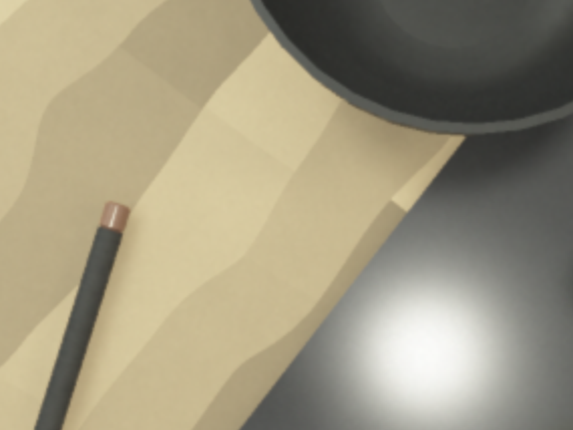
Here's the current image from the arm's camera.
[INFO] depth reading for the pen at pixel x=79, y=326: 22.4 centimeters
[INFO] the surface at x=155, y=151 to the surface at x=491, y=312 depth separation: 3.3 centimeters
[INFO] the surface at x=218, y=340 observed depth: 22.4 centimeters
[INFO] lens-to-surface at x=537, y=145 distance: 21.5 centimeters
